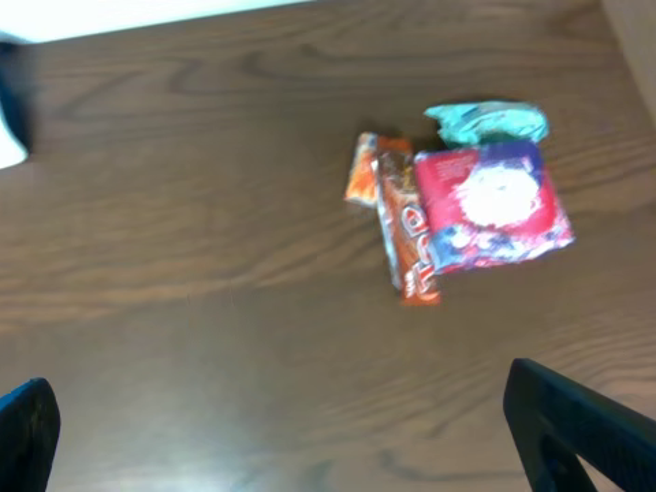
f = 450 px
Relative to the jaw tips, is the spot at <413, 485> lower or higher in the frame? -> lower
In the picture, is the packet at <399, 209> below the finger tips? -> no
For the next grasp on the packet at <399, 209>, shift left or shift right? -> right
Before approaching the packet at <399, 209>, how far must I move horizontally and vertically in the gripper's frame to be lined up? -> 131 mm to the right, then 86 mm down
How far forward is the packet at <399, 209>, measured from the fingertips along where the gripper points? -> roughly 358 mm
